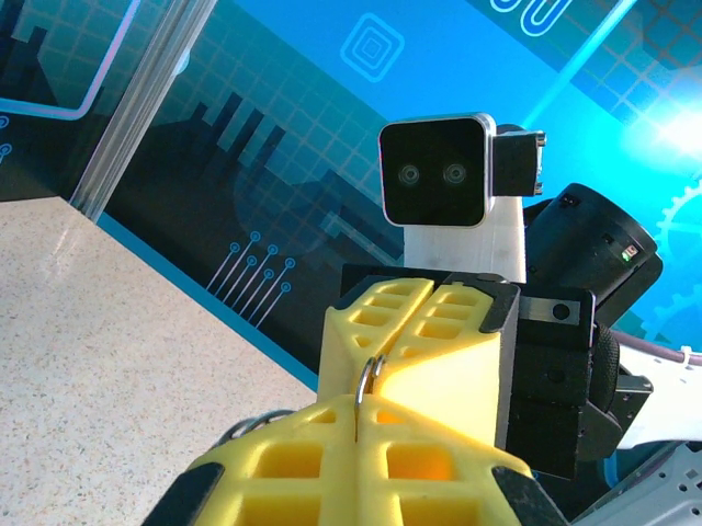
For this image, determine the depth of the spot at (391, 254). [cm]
68.7 centimetres
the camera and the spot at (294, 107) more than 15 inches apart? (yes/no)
yes
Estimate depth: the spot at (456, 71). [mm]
607 millimetres
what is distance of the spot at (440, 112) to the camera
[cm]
62.4 centimetres
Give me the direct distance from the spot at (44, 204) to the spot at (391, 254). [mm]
542 millimetres
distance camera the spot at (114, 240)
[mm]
687 millimetres
